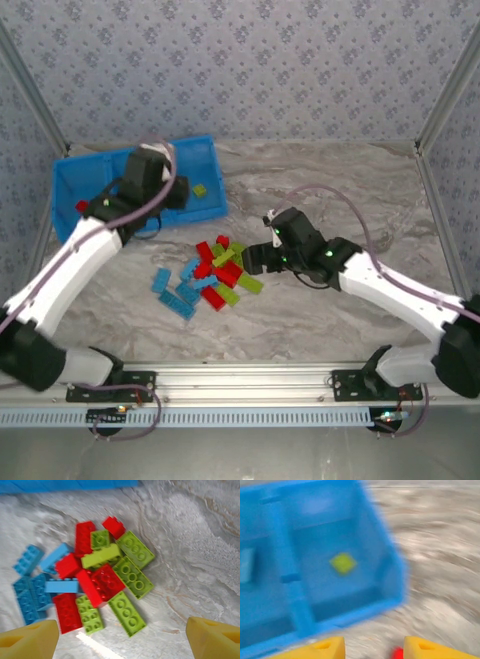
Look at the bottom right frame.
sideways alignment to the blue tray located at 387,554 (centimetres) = right: 2.1
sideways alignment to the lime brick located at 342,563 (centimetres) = left: 5.6
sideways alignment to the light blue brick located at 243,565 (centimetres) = left: 21.2
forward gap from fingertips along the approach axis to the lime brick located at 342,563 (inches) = 10.9
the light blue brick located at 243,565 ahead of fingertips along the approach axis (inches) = 9.2
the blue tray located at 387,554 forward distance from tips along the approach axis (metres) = 0.226
